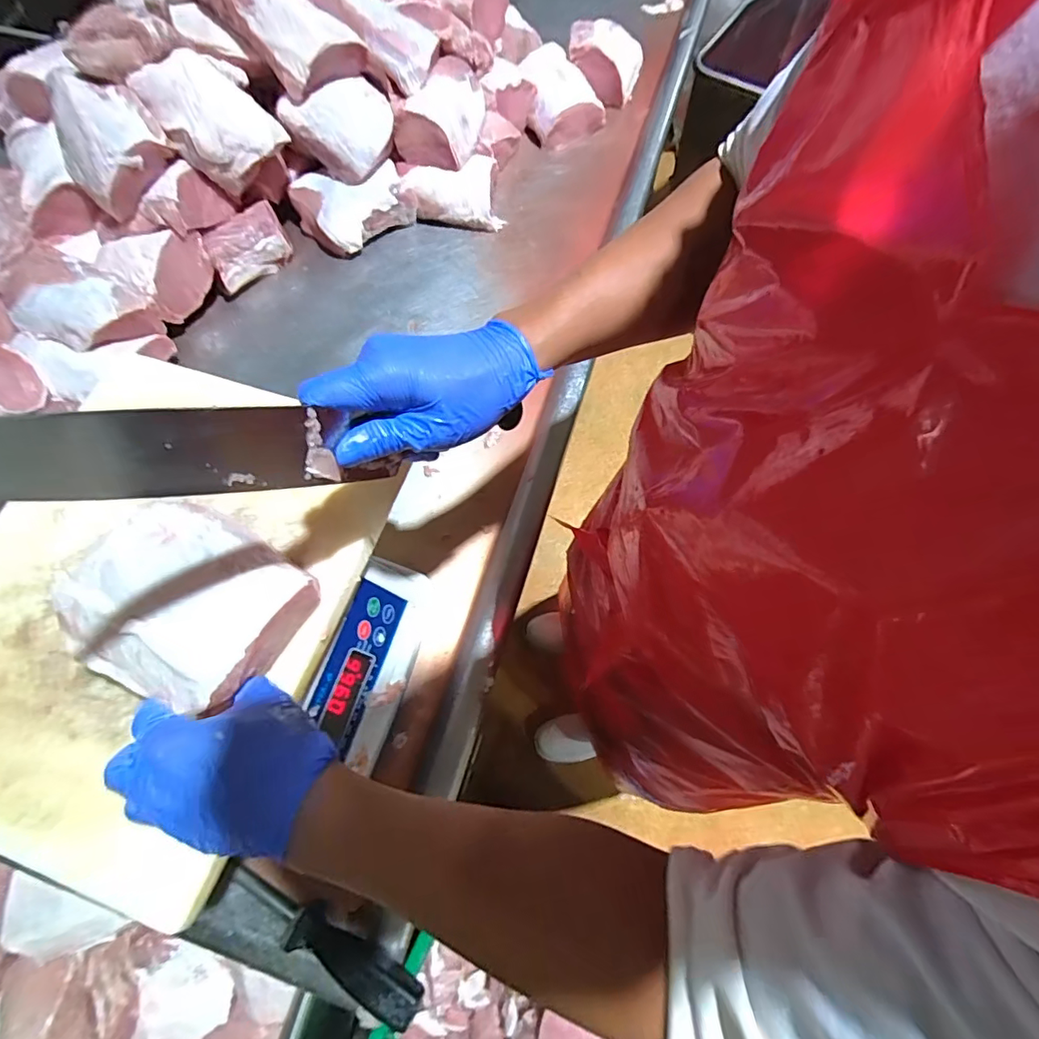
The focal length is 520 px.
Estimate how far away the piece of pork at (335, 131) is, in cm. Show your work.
Edges: (276, 114), (393, 114)
True span ≈ 16.7 cm
Span in the image = 393 - 276 = 117 px
Depth = focal length * true span / span in the image = 520 * 16.7 / 117 = 74.2 cm
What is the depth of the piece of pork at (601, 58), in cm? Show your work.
Edges: (607, 19), (608, 107)
True span ≈ 15.1 cm
Span in the image = sqrt((608 - 607)^2 + (107 - 19)^2) = 88 px
Depth = focal length * true span / span in the image = 520 * 15.1 / 88 = 89.2 cm
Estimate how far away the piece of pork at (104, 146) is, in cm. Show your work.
Edges: (50, 75), (155, 181)
True span ≈ 18.6 cm
Span in the image = sqrt((155 - 50)^2 + (181 - 75)^2) = 149 px
Depth = focal length * true span / span in the image = 520 * 18.6 / 149 = 64.9 cm
